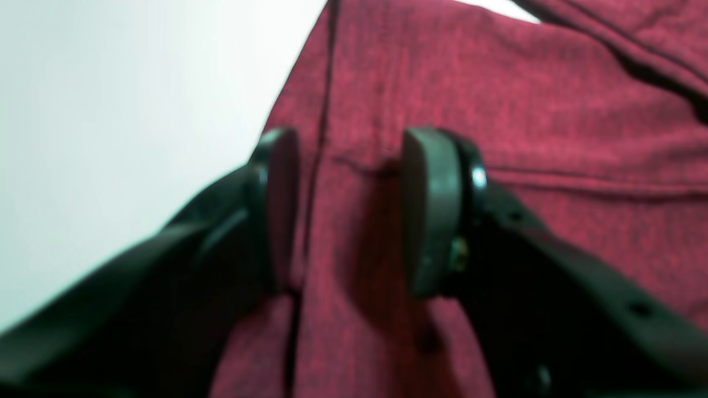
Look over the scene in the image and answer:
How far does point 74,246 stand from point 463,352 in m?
0.12

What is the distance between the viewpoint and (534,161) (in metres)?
0.13

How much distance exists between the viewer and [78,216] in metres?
0.12

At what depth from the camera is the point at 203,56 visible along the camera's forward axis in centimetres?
13.3

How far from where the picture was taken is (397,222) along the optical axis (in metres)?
0.12

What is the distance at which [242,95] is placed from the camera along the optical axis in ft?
0.43

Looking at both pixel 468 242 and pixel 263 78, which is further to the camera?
pixel 263 78

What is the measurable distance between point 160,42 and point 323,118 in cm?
6.3

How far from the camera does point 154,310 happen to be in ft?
0.20

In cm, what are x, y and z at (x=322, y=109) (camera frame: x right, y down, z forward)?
(-1.0, -2.9, 12.9)

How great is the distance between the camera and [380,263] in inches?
4.83

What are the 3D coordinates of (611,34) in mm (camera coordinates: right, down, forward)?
(87, -56, 131)

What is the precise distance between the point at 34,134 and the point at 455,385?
153 millimetres

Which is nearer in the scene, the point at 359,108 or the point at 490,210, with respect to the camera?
the point at 490,210

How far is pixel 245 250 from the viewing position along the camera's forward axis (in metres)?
0.09

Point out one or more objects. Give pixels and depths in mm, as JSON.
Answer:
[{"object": "t-shirt", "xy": [538, 131], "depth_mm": 129}]

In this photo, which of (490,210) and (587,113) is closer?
(490,210)
